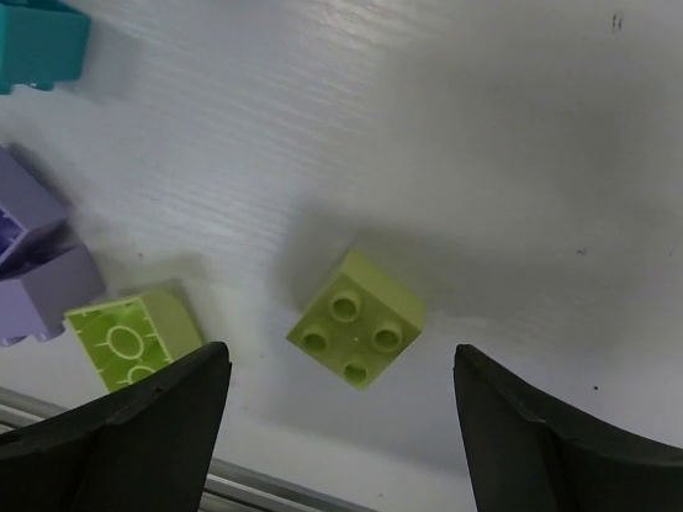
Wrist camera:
In this picture, the purple bricks at (3,247) is left of the gripper or right? left
I'd like the distance from the camera to the purple bricks at (3,247). Report lengths in cm. 15.5
